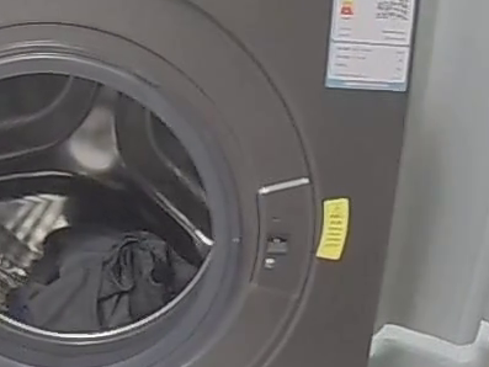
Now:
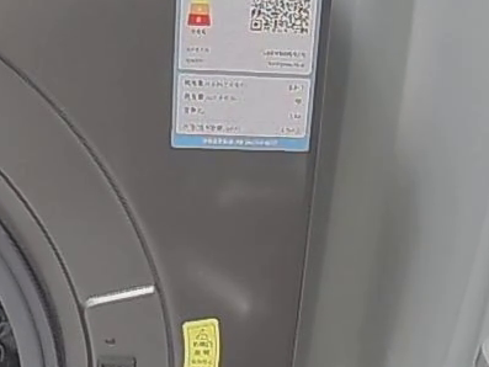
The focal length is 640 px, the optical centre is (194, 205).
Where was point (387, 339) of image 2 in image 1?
[418, 279]
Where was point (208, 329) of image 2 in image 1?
[341, 205]
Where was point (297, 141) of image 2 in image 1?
[399, 84]
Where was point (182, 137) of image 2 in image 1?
[332, 80]
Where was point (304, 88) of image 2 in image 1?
[405, 53]
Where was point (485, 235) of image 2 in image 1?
out of view
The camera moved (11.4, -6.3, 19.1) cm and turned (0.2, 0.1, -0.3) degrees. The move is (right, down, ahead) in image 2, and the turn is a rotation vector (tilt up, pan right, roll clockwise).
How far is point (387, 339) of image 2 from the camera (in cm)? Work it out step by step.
Same point in image 1: (418, 279)
Lens distortion: too large to triangulate
Depth by eye: about 103.6 cm
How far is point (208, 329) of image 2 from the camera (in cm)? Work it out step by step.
Same point in image 1: (341, 205)
Lens distortion: small
Without the rotation = (341, 205) rotated by (-0.2, -0.1, 0.3) degrees = (340, 208)
Parallax in x = 340 - 208 = 132 px
Pixels from centre = 340 - 194 = 146 px
Depth = (focal length * move right - pixels from centre * move ahead) / parallax = (640 * 11.4 - 146 * 19.1) / 132 = (7296 - 2788.6) / 132 = 4507.4 / 132 = 34.1 cm
